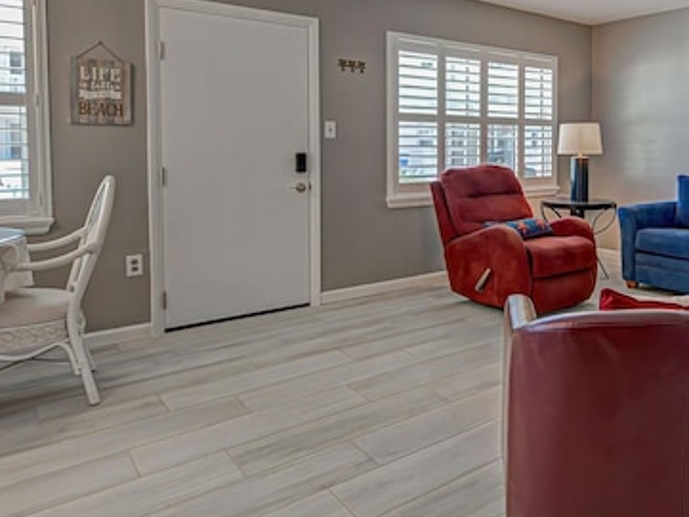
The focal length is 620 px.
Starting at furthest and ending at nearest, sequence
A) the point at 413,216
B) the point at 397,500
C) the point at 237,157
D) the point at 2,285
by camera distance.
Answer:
the point at 413,216 → the point at 237,157 → the point at 2,285 → the point at 397,500

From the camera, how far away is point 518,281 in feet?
12.9

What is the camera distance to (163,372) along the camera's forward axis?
10.8 ft

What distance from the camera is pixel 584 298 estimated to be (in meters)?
4.27

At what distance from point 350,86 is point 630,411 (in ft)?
11.8

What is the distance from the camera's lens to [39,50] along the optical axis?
3.46 metres

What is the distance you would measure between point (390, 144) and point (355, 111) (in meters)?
0.38

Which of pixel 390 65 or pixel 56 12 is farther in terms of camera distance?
pixel 390 65

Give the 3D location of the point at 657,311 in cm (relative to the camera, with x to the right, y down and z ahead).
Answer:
(67, 12, 126)

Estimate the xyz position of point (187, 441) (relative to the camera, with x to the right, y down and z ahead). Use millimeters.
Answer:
(-585, 700, 2533)

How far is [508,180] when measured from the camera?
4.83 meters

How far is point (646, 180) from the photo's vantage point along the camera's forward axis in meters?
5.58

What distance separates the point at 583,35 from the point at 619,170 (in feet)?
4.60

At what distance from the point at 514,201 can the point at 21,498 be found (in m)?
3.71

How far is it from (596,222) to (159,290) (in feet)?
13.6

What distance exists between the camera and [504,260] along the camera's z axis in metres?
4.01

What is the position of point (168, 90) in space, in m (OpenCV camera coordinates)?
(-1.02, -1.00, 3.82)

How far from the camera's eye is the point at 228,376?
10.5ft

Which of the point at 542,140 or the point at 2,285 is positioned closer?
the point at 2,285

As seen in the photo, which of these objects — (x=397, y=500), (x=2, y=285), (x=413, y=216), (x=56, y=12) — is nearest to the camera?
(x=397, y=500)

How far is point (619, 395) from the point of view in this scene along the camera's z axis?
1281 mm

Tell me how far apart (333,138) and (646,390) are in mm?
3457

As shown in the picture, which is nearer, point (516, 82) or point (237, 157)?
point (237, 157)
